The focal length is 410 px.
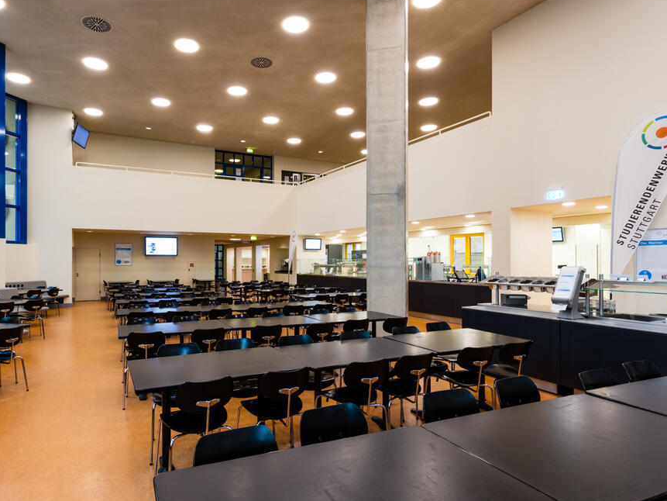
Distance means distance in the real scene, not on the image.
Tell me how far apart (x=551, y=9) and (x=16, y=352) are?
10.5 m

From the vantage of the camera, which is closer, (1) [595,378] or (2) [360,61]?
(1) [595,378]

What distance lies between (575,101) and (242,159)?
12.7 meters

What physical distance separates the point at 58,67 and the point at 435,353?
1059 cm

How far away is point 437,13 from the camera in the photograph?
764cm

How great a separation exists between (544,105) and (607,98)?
3.28 ft

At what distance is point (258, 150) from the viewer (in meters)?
16.6

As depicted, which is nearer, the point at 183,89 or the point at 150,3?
the point at 150,3

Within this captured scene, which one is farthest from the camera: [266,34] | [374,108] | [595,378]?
[266,34]

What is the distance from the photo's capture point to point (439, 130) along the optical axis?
9432mm

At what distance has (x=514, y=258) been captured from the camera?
762 cm

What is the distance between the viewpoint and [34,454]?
2874 mm

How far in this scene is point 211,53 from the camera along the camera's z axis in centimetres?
871

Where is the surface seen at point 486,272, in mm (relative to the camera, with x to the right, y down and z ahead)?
(3805, 576, 10831)

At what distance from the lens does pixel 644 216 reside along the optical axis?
5.91m

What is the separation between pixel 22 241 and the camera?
10.4m

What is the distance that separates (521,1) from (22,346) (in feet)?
34.3

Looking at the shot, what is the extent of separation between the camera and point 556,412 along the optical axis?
2.22 metres

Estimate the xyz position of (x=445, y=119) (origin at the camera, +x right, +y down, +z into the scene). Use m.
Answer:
(3.59, -4.27, 13.97)

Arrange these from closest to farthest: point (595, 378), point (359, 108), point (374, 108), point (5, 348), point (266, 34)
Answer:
point (595, 378) → point (5, 348) → point (374, 108) → point (266, 34) → point (359, 108)

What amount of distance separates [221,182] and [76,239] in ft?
18.3

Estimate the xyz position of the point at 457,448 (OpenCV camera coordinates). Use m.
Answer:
(0.51, 0.83, 1.74)

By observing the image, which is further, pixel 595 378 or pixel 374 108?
pixel 374 108
